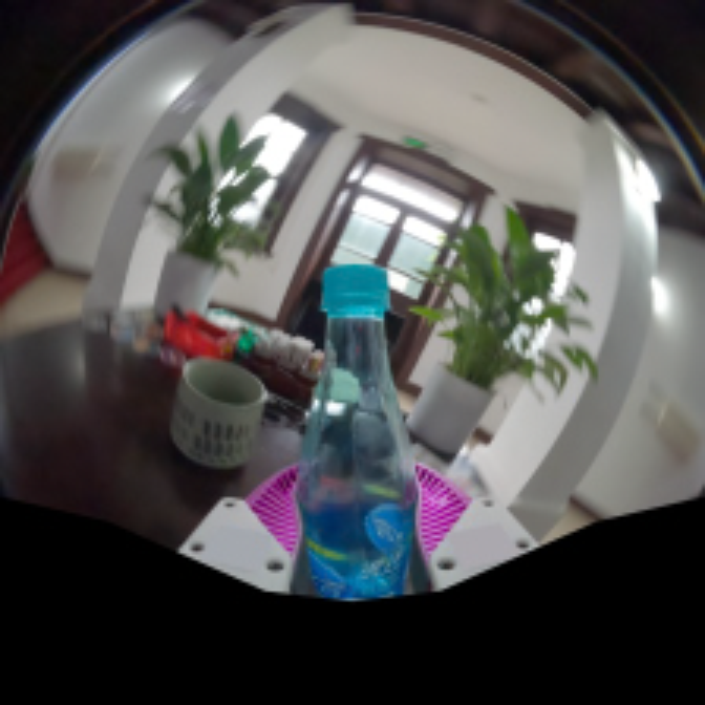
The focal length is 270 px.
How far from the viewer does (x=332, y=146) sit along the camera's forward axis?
9.667 feet

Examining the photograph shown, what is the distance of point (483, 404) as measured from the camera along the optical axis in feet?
1.689

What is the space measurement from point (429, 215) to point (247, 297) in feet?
8.920

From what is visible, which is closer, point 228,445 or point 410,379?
point 228,445

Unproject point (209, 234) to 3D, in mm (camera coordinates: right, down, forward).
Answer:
(-337, -271, 534)

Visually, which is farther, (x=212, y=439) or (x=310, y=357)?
(x=310, y=357)

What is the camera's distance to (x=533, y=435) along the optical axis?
1005 millimetres

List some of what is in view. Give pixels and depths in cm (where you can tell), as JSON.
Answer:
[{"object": "dark table", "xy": [95, 394]}, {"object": "leafy plant", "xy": [473, 332]}, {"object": "clear plastic water bottle", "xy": [354, 442]}, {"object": "pale green mug", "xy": [215, 407], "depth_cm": 22.2}]

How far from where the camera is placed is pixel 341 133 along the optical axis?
113.43 inches

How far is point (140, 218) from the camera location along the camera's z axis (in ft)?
2.795

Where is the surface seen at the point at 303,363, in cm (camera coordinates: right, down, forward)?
(-10.0, 2.5, 53.9)

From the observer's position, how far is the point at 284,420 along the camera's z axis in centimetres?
41.2

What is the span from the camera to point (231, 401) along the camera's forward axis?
30.7cm

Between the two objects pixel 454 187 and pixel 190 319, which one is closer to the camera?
pixel 190 319

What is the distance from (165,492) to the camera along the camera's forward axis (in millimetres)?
181

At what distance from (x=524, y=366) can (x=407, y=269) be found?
327.4 centimetres

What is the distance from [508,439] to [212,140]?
215.7cm

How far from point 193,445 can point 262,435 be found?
133 millimetres
